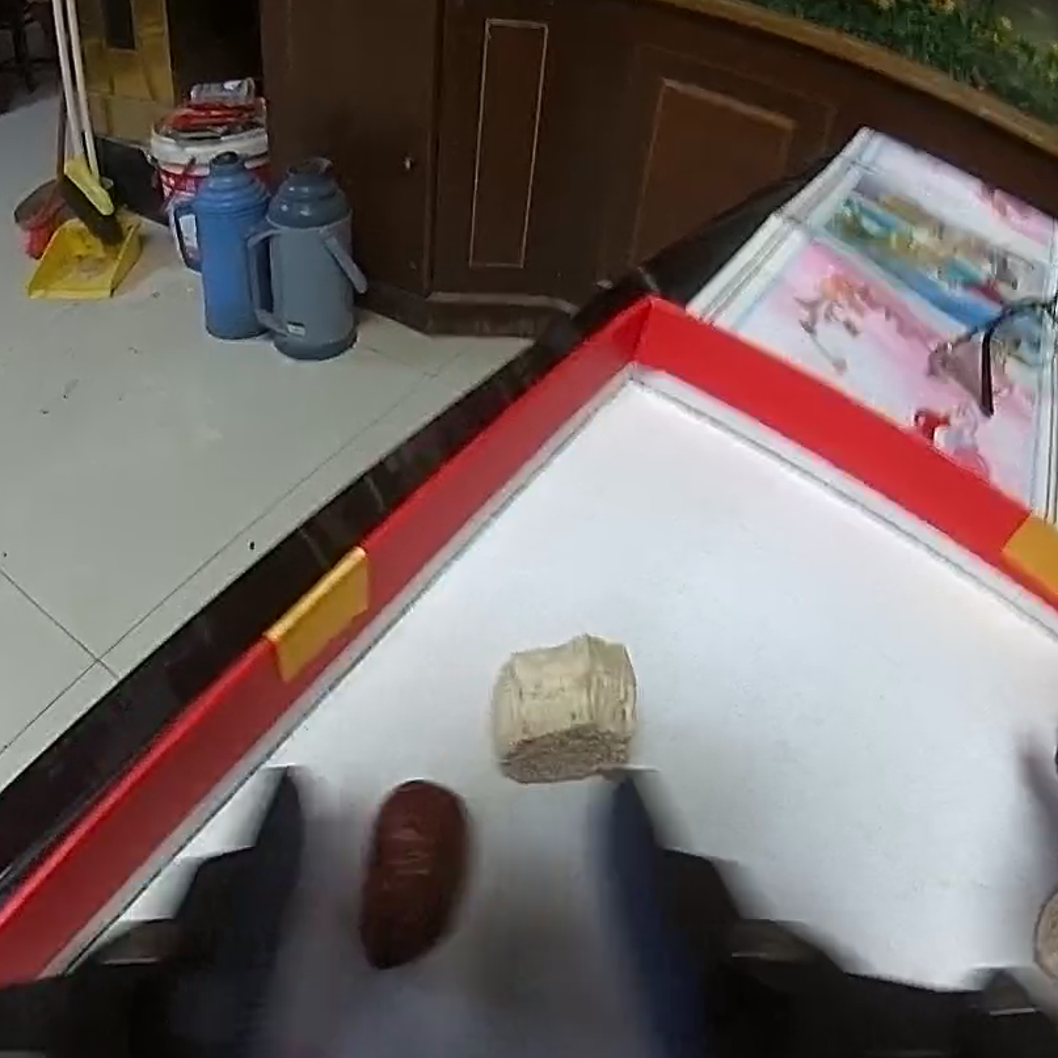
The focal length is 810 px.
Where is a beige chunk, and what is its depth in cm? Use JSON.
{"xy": [564, 708], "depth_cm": 13.3}
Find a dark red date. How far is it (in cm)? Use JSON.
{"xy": [413, 872], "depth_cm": 11.7}
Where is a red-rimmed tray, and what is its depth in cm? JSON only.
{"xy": [321, 597], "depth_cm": 13.8}
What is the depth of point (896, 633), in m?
0.177
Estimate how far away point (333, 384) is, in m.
1.429
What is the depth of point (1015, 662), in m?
0.175
